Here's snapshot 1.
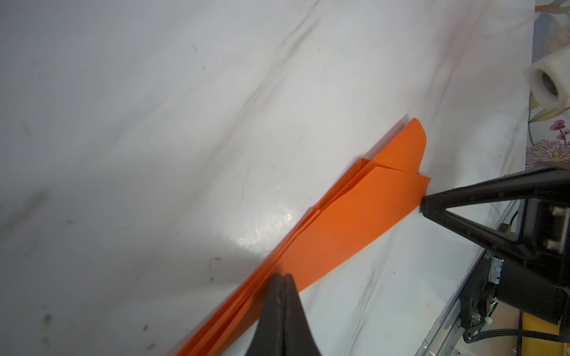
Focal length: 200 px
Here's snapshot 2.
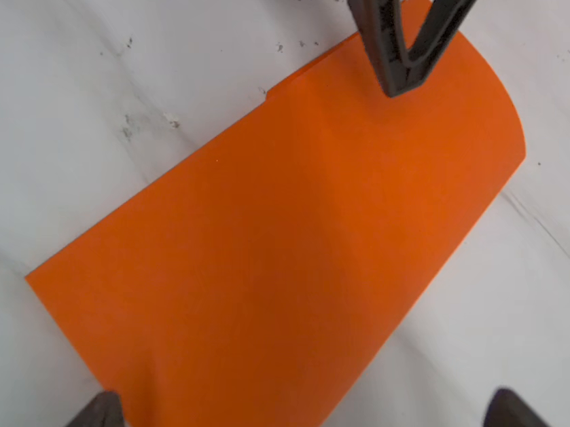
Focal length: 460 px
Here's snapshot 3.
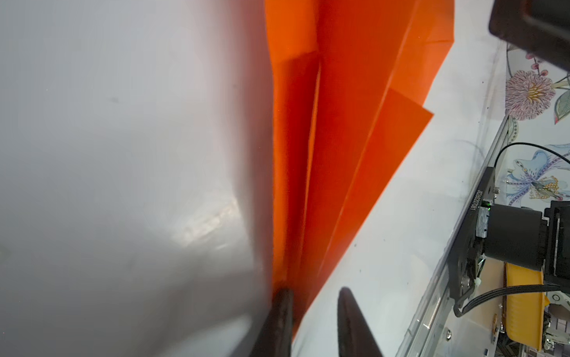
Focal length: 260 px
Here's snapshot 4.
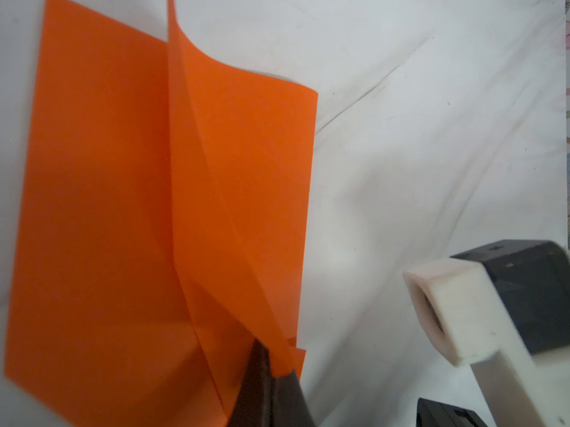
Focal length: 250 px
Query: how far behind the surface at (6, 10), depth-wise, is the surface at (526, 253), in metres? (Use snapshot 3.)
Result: 0.217
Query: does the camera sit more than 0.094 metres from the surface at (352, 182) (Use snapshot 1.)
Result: Yep
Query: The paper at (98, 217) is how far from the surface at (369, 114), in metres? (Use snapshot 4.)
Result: 0.140
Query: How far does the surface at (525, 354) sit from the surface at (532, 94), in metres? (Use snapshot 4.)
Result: 0.374
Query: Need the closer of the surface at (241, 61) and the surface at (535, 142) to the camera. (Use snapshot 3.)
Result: surface at (241, 61)
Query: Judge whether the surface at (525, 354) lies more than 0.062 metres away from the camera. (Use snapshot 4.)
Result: Yep
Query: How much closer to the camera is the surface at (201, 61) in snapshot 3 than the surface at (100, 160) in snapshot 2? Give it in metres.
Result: 0.083
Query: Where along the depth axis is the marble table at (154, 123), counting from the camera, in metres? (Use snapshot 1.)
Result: 0.065
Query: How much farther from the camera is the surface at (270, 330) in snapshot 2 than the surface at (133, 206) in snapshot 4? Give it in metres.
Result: 0.083
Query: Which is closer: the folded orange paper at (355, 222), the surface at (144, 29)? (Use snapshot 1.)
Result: surface at (144, 29)
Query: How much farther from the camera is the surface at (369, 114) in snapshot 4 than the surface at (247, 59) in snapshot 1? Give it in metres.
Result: 0.068
